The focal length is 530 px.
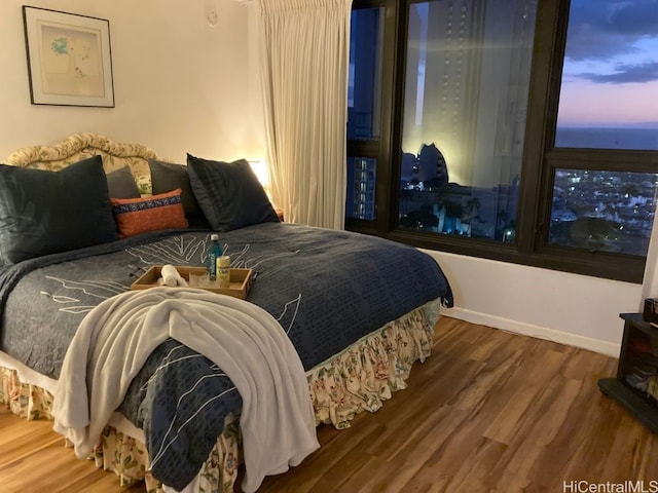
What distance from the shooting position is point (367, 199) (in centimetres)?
403

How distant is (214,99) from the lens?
13.0ft

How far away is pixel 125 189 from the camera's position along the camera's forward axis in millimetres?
2957

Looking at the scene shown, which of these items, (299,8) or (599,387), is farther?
(299,8)

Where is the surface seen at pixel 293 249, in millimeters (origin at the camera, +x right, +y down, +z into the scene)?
(-180, 13, 2676)

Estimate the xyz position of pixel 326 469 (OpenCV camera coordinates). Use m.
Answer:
(-0.01, 0.85, 2.00)

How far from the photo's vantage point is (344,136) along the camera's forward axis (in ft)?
12.3

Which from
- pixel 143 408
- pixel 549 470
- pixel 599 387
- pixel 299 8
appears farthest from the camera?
pixel 299 8

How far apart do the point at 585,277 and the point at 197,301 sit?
2329 mm

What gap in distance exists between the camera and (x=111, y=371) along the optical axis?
5.54 ft

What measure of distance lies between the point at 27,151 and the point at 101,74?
2.27ft

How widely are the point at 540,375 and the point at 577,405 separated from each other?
0.31 metres

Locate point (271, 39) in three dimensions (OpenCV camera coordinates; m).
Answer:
(-0.43, -1.56, 3.97)

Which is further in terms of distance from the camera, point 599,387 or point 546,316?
point 546,316

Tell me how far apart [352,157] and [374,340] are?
1858mm

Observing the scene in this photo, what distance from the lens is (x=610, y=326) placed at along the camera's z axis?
3016mm

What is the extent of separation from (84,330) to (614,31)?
307 centimetres

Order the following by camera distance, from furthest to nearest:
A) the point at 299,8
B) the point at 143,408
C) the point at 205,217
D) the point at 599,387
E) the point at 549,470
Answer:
1. the point at 299,8
2. the point at 205,217
3. the point at 599,387
4. the point at 549,470
5. the point at 143,408

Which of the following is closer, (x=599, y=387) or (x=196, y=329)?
(x=196, y=329)

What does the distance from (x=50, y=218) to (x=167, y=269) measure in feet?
2.65

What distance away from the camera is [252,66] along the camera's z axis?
4.20 meters

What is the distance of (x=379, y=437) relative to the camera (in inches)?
87.2

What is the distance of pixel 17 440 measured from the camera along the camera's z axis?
6.98 feet
